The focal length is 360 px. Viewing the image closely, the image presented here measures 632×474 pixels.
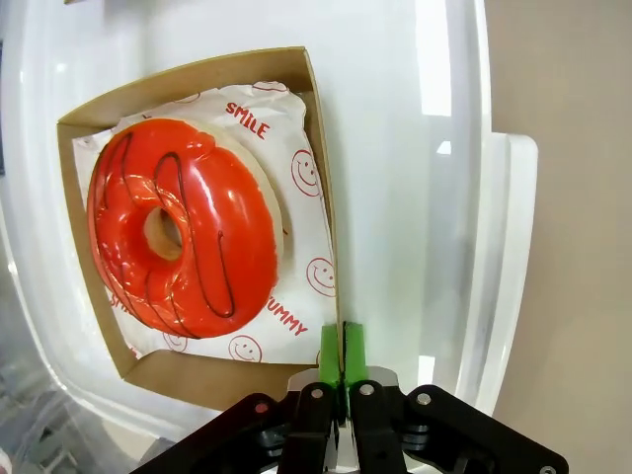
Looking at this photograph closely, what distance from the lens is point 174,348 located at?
178mm

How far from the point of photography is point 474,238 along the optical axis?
0.12 meters

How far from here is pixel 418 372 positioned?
0.15 m

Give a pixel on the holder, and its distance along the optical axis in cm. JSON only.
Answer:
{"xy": [192, 381], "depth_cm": 16.4}

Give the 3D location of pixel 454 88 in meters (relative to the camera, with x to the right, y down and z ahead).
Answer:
(0.050, -0.055, 0.114)

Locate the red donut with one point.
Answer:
(182, 242)

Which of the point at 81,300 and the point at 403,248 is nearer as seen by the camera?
the point at 403,248

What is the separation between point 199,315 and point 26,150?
0.625ft

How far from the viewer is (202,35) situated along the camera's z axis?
13.5 cm

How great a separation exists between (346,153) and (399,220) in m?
0.03

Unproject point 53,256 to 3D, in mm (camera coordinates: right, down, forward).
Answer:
(-186, 10, 206)

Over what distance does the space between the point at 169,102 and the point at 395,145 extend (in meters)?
0.09

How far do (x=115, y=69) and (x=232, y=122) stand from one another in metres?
0.09

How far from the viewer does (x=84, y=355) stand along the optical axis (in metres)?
0.23

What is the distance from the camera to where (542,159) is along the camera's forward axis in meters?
0.12

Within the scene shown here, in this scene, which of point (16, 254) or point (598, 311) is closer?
point (598, 311)

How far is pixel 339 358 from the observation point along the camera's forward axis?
0.395ft

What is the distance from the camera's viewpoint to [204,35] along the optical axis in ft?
0.44

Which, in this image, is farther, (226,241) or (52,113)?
(52,113)
